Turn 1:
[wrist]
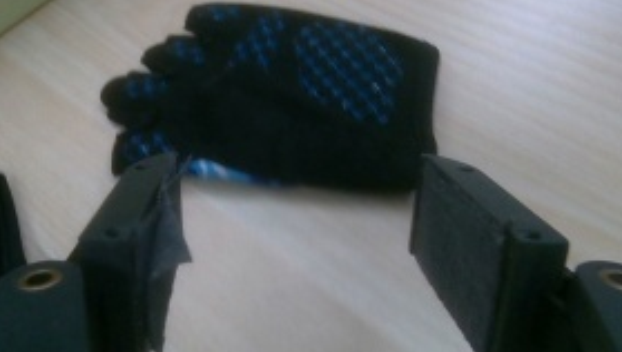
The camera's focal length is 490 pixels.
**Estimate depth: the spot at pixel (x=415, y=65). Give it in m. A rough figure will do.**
approx. 0.19 meters

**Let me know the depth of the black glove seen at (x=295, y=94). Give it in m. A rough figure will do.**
approx. 0.18 meters

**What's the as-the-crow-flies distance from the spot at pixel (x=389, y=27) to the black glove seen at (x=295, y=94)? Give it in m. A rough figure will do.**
approx. 0.07 meters

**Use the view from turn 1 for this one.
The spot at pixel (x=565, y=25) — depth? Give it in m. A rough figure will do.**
approx. 0.22 meters

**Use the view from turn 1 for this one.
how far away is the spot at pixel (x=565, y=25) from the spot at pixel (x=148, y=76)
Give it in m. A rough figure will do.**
approx. 0.18 meters

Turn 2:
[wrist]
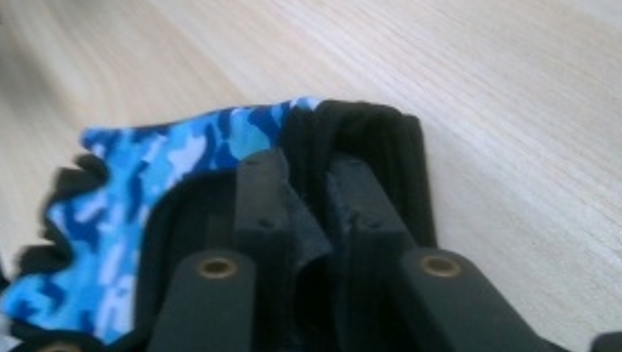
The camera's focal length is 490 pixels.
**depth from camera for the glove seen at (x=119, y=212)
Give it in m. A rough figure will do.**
approx. 0.14 meters

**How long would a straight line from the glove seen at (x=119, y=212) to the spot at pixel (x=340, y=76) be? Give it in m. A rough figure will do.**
approx. 0.08 meters

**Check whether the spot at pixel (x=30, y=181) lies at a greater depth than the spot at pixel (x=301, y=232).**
yes

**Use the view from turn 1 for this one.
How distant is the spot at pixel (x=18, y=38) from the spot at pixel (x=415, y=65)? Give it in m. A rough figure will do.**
approx. 0.18 meters

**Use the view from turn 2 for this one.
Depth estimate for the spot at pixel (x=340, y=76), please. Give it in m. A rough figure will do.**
approx. 0.16 meters

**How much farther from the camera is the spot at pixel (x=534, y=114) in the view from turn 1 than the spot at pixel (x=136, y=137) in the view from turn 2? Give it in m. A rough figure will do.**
0.04 meters

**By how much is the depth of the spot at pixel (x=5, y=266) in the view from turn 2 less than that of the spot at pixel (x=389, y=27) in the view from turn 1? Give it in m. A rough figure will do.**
0.05 meters

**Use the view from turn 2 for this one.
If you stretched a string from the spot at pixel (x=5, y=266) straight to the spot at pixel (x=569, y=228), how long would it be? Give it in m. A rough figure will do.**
approx. 0.18 meters

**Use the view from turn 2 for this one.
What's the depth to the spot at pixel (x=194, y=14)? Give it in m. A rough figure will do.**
approx. 0.19 meters

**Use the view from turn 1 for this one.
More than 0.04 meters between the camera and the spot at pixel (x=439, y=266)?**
yes

